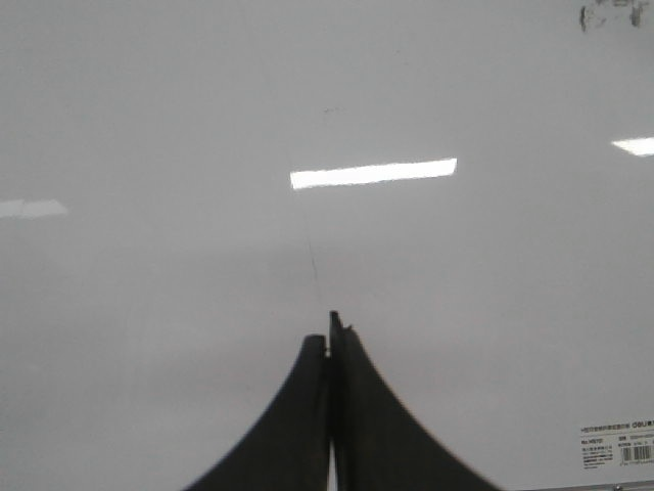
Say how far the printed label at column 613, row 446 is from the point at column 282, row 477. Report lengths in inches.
13.1 in.
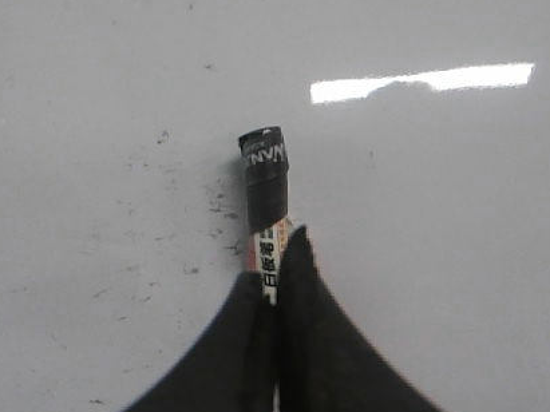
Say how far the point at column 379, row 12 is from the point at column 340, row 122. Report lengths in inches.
2.2 in.
